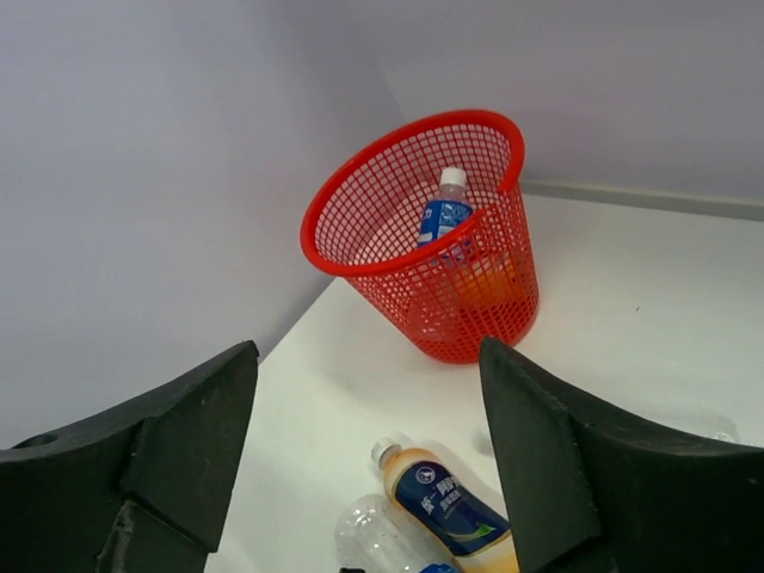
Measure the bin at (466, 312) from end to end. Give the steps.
True span ≈ 27.8 cm
Edge pixels: (405, 125), (428, 354)
Span in pixels = √((428 − 405)² + (354 − 125)²) = 230 px
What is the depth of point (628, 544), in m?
0.064
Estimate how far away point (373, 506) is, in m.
0.442
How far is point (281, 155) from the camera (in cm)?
71.9
